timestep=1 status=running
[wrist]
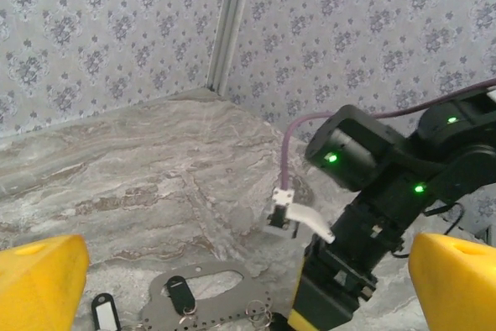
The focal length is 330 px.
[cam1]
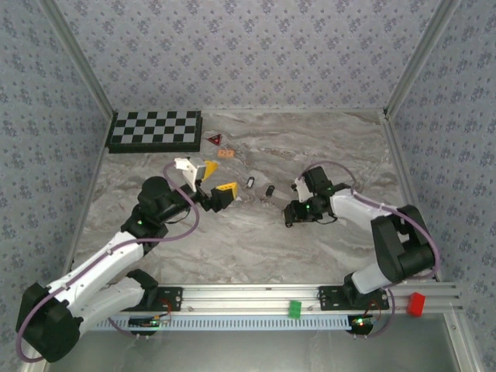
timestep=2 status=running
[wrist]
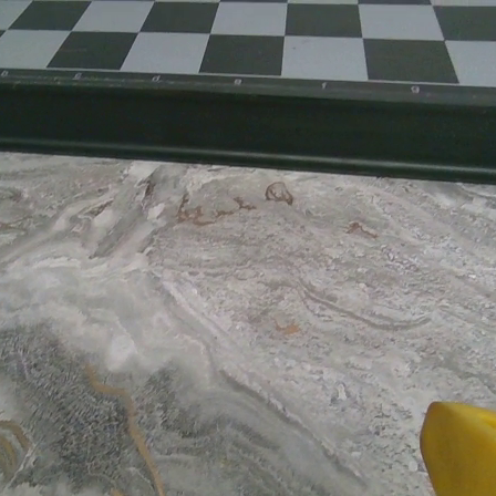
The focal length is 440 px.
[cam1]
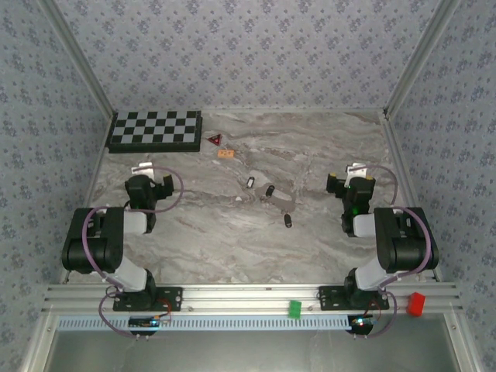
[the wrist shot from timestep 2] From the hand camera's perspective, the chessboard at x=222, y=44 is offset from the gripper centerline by eight centimetres up.
